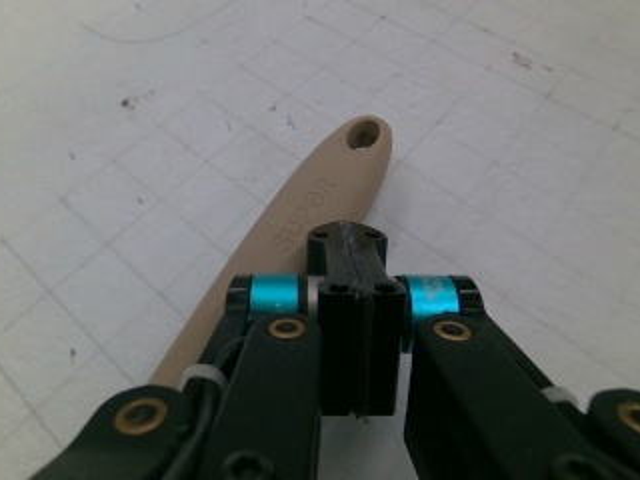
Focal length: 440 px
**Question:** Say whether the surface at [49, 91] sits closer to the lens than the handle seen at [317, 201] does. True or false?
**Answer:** False.

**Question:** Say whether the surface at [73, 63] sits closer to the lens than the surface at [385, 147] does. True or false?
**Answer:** False.

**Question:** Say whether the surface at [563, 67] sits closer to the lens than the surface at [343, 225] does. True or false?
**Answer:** False.

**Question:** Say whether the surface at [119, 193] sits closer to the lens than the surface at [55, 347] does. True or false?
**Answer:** False.

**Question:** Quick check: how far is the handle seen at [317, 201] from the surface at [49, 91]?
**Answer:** 11.9cm.

